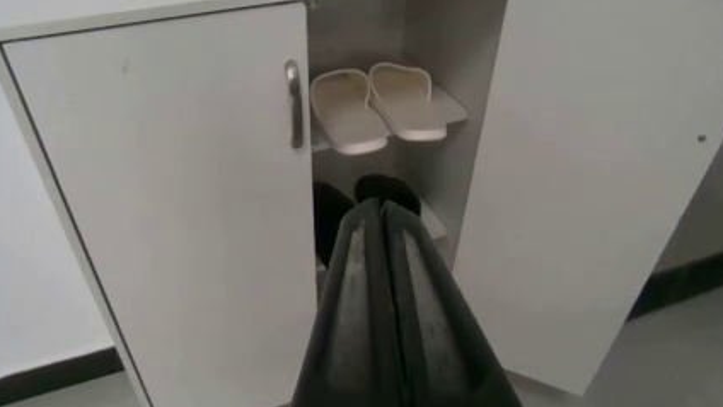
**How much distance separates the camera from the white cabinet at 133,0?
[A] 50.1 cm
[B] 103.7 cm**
[A]

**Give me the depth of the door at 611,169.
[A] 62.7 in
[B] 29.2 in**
[B]

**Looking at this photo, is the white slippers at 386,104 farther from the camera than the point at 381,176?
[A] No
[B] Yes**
[A]

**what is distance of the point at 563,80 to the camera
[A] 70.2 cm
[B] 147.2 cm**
[A]

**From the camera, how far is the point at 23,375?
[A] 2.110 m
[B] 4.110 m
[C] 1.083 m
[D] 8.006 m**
[C]

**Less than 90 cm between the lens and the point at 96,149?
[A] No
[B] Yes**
[B]

